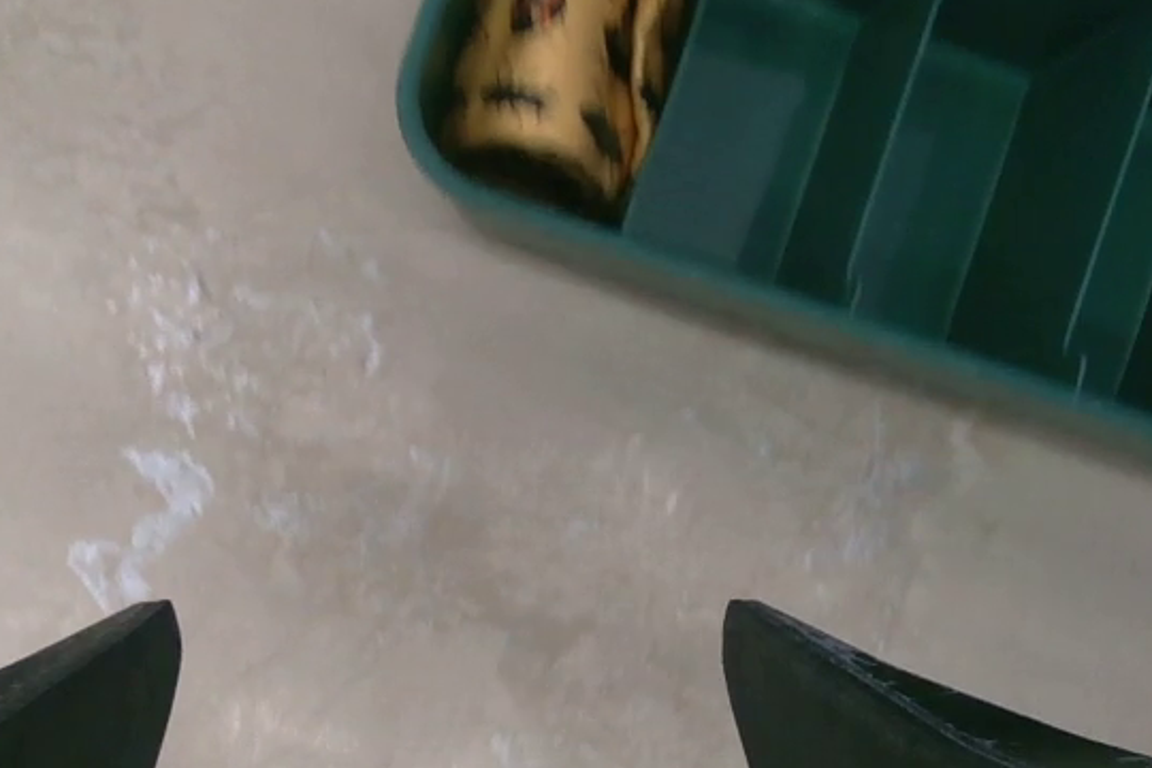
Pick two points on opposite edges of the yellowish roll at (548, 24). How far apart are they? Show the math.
Physical size ≈ 5.0 cm
Endpoints: (480, 3), (663, 60)
Size in pixels = √((663 - 480)² + (60 - 3)²) = 192 px
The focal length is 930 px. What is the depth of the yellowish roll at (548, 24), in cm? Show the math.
Distance from the camera = focal length · physical size / size in pixels = 930 · 5.0 / 192 = 24.2 cm
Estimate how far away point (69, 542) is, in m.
0.309
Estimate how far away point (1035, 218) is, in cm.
28.2
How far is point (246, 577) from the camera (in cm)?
30.8
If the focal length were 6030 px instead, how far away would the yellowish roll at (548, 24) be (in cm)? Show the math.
Distance from the camera = focal length · physical size / size in pixels = 6030 · 5.0 / 192 = 157.0 cm
